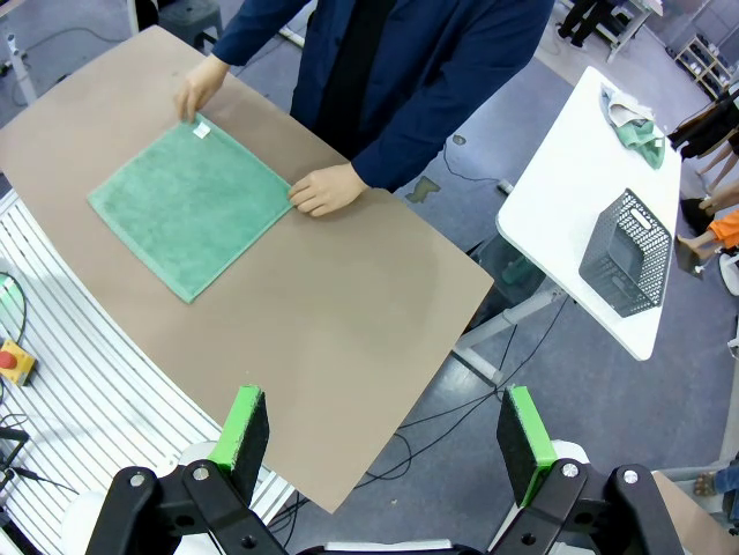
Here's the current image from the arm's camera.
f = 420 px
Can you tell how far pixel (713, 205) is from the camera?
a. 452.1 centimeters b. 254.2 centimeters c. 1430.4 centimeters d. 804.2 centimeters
b
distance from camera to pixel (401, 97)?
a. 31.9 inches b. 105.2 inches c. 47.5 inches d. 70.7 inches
a
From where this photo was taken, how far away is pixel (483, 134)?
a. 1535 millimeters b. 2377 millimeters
b
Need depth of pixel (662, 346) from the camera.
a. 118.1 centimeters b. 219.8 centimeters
b
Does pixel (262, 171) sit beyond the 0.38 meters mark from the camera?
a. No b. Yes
b
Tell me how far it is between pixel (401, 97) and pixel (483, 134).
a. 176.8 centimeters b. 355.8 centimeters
a
